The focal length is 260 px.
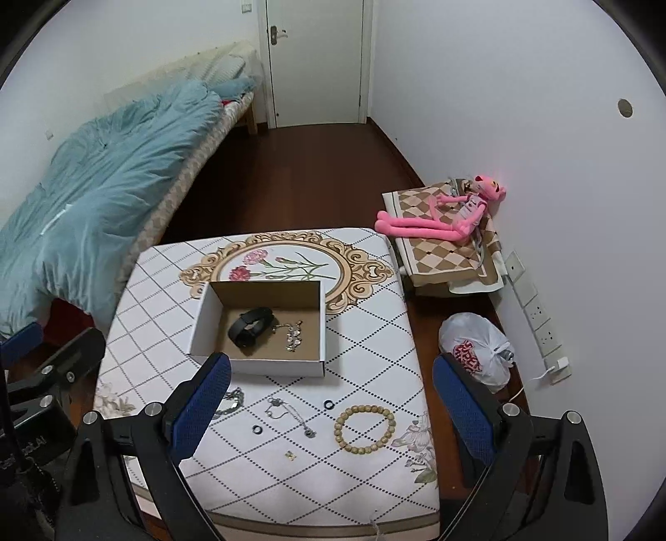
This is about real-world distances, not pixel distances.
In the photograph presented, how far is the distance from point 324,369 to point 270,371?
2.85 inches

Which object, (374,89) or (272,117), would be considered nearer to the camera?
(374,89)

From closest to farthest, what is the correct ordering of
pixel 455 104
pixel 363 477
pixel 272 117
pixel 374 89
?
pixel 363 477, pixel 455 104, pixel 374 89, pixel 272 117

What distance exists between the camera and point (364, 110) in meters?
2.006

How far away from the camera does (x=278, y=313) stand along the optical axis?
403 mm

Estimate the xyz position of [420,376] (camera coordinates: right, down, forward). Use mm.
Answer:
(130, 138, 345)

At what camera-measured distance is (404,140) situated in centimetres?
144.6

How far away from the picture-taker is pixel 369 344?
37.5 cm

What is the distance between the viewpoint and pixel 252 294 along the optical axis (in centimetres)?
38.1

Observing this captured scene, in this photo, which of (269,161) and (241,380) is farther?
(269,161)

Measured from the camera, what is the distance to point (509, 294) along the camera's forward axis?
0.724 m

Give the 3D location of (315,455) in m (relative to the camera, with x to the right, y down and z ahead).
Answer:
(-0.021, 0.223, 0.277)

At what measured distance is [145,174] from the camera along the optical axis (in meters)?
0.532

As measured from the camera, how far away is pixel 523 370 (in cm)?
64.0

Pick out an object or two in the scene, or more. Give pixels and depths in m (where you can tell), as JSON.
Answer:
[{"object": "white plastic bag", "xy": [474, 351], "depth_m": 0.613}, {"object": "black band", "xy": [249, 324]}, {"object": "silver jewelled chain", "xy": [293, 335]}, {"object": "thin silver necklace", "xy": [286, 408]}, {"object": "patterned table", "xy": [366, 333], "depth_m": 0.387}, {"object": "power strip", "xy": [541, 320], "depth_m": 0.570}]

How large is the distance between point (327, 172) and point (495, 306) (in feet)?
4.008

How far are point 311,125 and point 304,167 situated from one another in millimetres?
910

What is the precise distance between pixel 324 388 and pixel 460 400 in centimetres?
28.1
